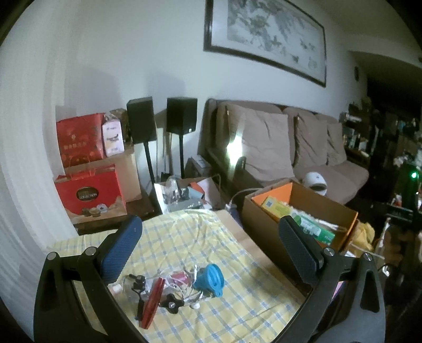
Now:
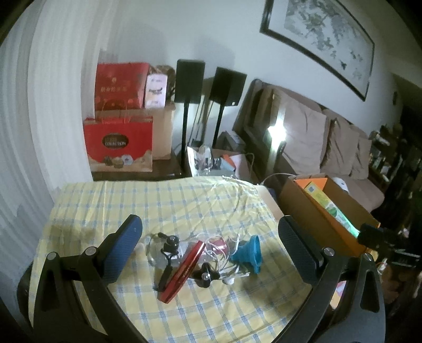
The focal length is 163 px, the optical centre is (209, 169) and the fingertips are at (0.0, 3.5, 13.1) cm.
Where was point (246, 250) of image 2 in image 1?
[203, 279]
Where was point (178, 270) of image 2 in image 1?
[148, 302]
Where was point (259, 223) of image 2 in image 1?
[220, 249]
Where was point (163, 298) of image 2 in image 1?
[142, 325]
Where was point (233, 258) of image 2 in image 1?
[195, 286]
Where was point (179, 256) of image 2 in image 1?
[147, 291]
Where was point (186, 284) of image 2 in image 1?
[159, 312]
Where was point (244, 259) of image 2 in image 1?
[204, 286]
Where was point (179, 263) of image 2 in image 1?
[148, 297]
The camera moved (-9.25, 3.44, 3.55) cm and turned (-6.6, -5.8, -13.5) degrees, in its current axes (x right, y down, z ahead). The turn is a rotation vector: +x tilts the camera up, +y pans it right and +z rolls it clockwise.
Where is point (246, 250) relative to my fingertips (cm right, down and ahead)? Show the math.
Match in image 1: (203, 279)
Lens distortion: too large to triangulate
Depth ~ 24.7 cm
Right of the camera ~ 6.2 cm
Down from the camera ~ 13.7 cm
From the fingertips = (right, down, depth) - fingertips = (6.2, 13.7, 24.7) - (0.0, 3.5, 13.1) = (6.2, 10.2, 11.6) cm
Would the fingertips close on that exact spot? no
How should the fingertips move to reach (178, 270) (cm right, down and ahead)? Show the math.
Match in image 1: (148, 302)
Lens distortion: too large to triangulate
Depth ~ 20.8 cm
Right of the camera ~ -4.7 cm
Down from the camera ~ 15.0 cm
From the fingertips = (right, down, depth) - fingertips = (-4.7, 15.0, 20.8) - (0.0, 3.5, 13.1) = (-4.7, 11.5, 7.7) cm
Would the fingertips close on that exact spot? no
